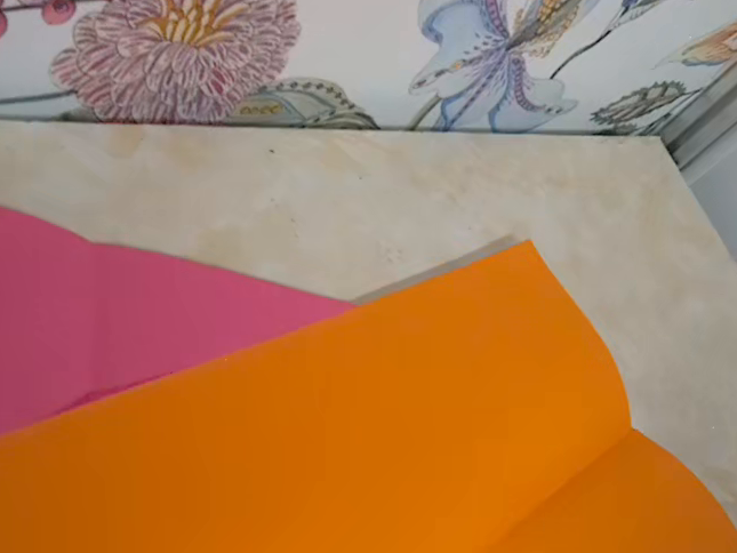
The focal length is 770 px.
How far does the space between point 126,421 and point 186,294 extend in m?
0.053

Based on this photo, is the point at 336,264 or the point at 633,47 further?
the point at 633,47

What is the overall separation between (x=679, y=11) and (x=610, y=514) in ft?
0.963

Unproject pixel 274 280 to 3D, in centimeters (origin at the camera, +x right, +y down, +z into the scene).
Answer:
(-3.5, 0.3, 29.3)

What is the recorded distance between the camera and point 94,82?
0.285 metres

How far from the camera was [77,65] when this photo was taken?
10.75 inches

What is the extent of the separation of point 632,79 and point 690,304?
5.85 inches

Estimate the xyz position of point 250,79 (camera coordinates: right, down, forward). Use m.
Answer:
(-0.047, -0.072, 0.325)

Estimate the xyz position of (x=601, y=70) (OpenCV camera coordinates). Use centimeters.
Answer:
(14.4, -11.5, 49.0)

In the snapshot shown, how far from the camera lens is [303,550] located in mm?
230

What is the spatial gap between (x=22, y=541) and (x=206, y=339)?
0.281ft

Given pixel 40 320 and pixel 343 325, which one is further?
pixel 343 325

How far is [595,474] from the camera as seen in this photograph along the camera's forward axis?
338 mm

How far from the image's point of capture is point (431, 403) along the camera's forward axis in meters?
0.296

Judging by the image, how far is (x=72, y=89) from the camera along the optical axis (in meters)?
0.282

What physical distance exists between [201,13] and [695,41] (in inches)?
14.72

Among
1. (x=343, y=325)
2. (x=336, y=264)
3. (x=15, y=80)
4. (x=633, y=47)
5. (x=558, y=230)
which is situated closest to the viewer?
(x=15, y=80)

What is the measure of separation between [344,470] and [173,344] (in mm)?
68

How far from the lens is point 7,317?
0.725 feet

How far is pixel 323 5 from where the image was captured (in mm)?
310

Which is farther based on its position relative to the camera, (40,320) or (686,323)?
(686,323)

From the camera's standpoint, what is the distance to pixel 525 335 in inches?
13.84

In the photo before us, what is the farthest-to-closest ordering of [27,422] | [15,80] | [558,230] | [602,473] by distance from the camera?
[558,230]
[602,473]
[15,80]
[27,422]
